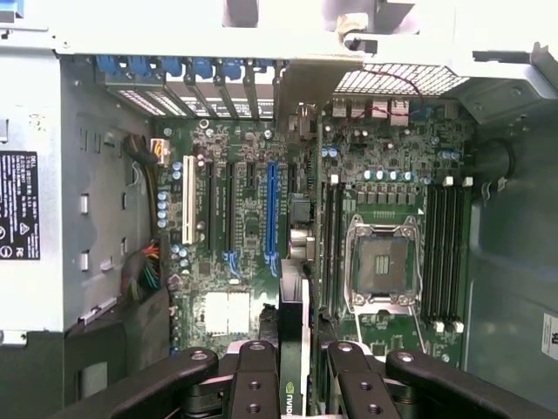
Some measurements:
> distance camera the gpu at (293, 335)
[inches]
About 4.9 in.
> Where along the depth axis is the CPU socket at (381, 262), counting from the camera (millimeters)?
About 352 mm.
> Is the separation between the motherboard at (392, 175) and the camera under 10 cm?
Nope.
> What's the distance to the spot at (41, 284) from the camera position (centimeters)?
About 20.3 cm.
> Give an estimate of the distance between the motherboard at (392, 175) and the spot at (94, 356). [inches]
About 11.6 in.
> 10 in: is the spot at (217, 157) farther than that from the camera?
Yep.
